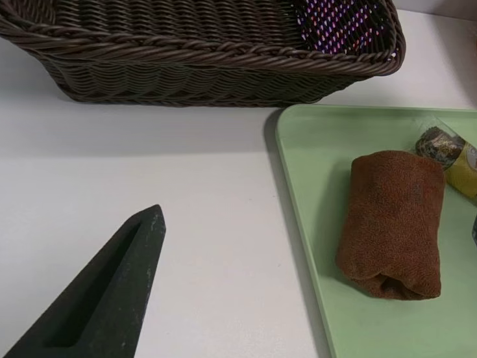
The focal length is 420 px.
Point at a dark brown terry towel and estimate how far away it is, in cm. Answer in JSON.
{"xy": [387, 249], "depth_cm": 31.0}
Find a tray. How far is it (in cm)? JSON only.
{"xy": [407, 345], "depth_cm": 34.6}
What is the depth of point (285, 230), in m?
0.351
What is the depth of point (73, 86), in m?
0.305
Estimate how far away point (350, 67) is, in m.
0.311
